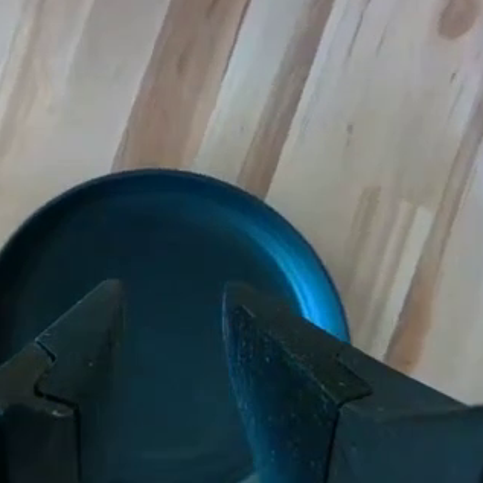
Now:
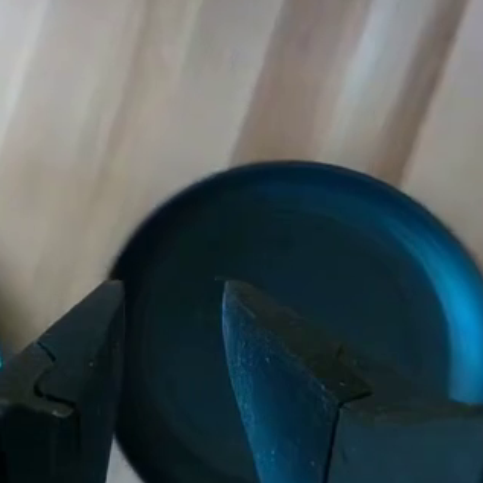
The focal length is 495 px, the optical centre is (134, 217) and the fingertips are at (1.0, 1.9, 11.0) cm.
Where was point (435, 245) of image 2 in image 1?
[293, 253]
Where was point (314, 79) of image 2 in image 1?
[190, 94]
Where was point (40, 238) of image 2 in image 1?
out of view
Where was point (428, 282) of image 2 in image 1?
[288, 287]
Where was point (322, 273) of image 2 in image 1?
[195, 278]
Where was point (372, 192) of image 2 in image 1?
[236, 201]
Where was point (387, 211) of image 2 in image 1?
[250, 219]
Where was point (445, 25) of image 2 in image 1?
[304, 51]
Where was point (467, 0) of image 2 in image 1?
[322, 30]
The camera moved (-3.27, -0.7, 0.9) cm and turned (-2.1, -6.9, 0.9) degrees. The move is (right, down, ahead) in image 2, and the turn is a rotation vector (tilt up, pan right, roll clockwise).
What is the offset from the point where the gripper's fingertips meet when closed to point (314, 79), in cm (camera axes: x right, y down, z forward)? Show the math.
Same point in image 1: (190, 94)
Lens distortion: small
Corrected for the turn = (190, 94) rotated by (2.1, 6.9, -0.9) degrees = (250, 70)
Parallax in x = 250 - 314 = -64 px
Pixels from centre = 250 - 134 = 116 px
Depth = (focal length × move right - pixels from centre × move ahead) / parallax = (495 × (-3.27) - 116 × 0.9) / (-64) = (-1618.65 - 104.4) / (-64) = -1723.05 / (-64) = 26.9 cm
Right of the camera = (x - centre x) × depth / focal length = (314 - 134) × 26.9 / 495 = 9.8 cm
Down from the camera = (y - centre y) × depth / focal length = (79 - 217) × 26.9 / 495 = -7.5 cm
Offset = (right, down, depth) - fingertips = (9.8, -7.5, 26.9) - (1.0, 1.9, 11.0) = (8.8, -9.4, 15.9) cm
Would closing now pinch that exact spot? no
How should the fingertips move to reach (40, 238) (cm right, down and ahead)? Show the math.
Same point in image 1: out of view, so can't triangulate
Depth by eye ≈ 30.2 cm
Right of the camera = (x - centre x) × depth / focal length = (40 - 134) × 30.2 / 495 = -5.7 cm
Down from the camera = (y - centre y) × depth / focal length = (238 - 217) × 30.2 / 495 = 1.3 cm
Offset = (right, down, depth) - fingertips = (-5.7, 1.3, 30.2) - (1.0, 1.9, 11.0) = (-6.7, -0.6, 19.2) cm
Would closing now pinch that exact spot? no
